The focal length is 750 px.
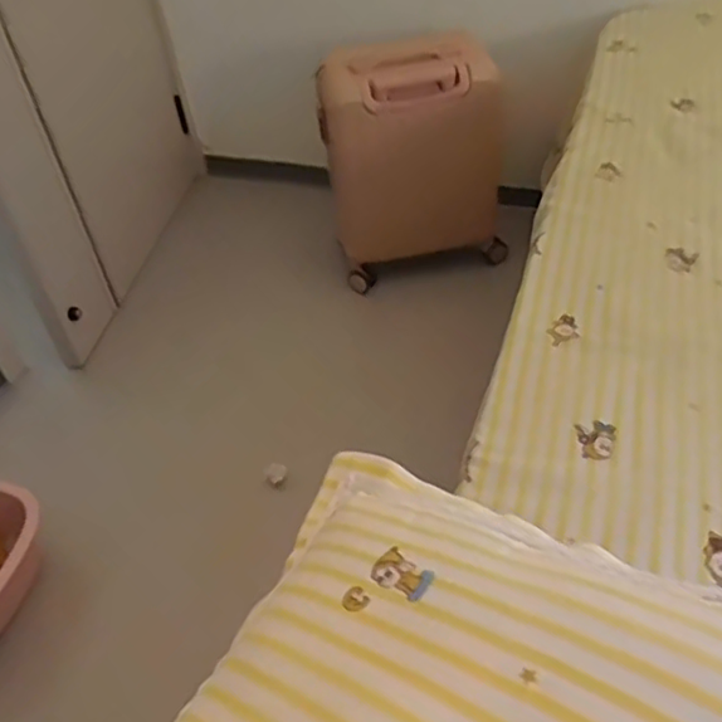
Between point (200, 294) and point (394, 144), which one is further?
point (200, 294)

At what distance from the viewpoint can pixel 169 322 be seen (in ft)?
5.43

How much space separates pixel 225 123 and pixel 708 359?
1567mm

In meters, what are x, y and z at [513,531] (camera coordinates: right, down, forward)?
(0.101, 0.112, 0.496)

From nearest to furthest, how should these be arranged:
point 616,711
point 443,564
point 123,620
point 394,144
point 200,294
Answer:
point 616,711 → point 443,564 → point 123,620 → point 394,144 → point 200,294

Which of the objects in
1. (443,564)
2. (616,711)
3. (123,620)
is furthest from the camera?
(123,620)

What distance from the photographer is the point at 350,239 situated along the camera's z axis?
1659 millimetres

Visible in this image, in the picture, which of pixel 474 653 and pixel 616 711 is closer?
pixel 616 711

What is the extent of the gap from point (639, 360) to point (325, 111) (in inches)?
36.59

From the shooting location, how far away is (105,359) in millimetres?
1599

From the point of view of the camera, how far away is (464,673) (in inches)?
14.86

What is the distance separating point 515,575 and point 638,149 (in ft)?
2.81

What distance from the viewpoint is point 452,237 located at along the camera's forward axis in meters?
1.67

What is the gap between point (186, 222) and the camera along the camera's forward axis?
75.90 inches

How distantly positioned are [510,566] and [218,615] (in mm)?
1019

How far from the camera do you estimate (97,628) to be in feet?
4.20

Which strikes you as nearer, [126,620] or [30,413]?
[126,620]

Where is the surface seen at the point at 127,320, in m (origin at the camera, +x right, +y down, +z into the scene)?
(-0.521, -0.091, 1.681)

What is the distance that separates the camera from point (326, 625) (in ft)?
1.44

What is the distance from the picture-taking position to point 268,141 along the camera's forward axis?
201.4cm

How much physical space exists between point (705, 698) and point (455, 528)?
0.18m

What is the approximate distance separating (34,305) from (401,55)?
33.77 inches

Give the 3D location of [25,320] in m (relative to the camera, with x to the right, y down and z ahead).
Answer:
(-0.665, -0.081, 1.492)
